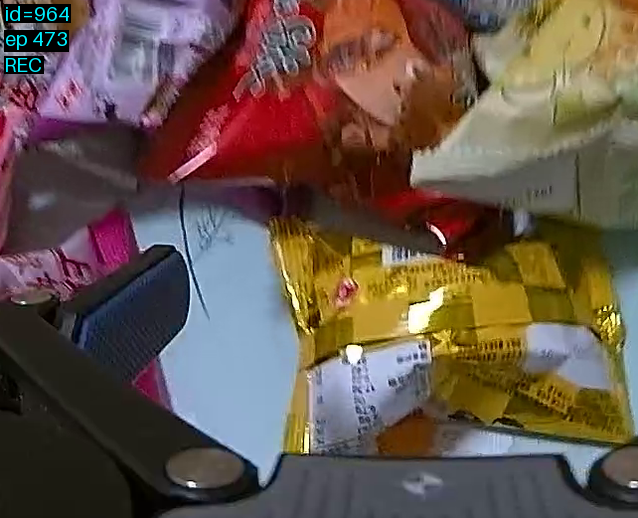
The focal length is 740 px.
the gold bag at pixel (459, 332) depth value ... 0.20m.
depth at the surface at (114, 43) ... 0.26m.
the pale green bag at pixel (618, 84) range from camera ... 0.18m.
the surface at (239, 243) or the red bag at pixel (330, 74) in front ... The red bag at pixel (330, 74).
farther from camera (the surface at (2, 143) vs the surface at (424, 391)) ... The surface at (2, 143).
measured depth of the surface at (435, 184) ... 0.20m.
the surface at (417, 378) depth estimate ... 0.20m.
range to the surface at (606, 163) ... 0.19m.
